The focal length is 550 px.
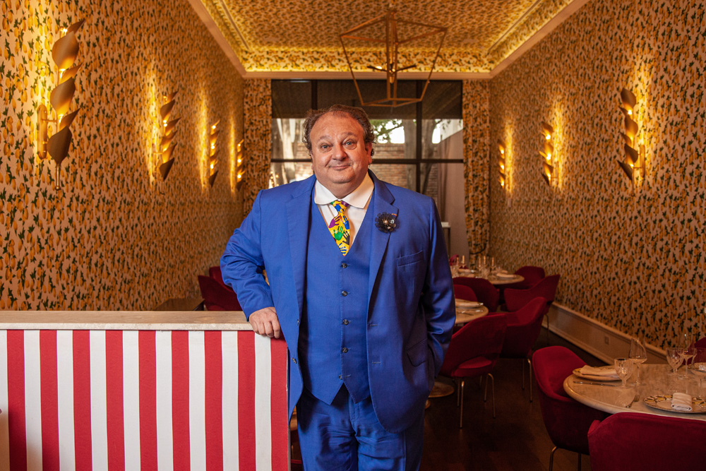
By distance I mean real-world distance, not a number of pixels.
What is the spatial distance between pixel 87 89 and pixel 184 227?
238 cm

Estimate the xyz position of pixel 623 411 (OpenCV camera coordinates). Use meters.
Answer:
(1.07, 0.69, 2.16)

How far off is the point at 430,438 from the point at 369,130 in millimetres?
2579

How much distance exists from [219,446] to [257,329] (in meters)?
0.43

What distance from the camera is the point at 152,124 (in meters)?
4.60

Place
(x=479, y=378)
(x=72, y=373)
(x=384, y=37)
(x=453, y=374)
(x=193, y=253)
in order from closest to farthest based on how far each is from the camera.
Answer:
(x=72, y=373) < (x=453, y=374) < (x=479, y=378) < (x=193, y=253) < (x=384, y=37)

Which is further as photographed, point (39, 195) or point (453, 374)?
point (453, 374)

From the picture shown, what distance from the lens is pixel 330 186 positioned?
171cm

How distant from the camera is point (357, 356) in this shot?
1.63 meters

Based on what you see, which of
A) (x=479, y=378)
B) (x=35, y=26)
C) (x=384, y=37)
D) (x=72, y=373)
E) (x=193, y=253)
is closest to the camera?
(x=72, y=373)

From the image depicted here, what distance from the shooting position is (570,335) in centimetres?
625

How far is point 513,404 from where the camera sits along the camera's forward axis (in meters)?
4.27

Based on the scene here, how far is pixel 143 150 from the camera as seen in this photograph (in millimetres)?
4402

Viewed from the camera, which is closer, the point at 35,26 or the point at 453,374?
the point at 35,26

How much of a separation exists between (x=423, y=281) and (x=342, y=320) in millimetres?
318

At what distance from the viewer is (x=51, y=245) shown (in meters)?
2.97

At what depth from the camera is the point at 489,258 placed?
7715 millimetres

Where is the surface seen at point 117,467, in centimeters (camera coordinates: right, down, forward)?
(-76, 75, 175)

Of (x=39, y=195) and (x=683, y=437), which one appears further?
(x=39, y=195)

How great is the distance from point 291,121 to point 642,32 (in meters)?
6.06

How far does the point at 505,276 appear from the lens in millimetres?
6551

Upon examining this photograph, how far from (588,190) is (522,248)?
2.21 meters

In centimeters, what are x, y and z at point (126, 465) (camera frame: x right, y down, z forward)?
(-73, 74, 175)
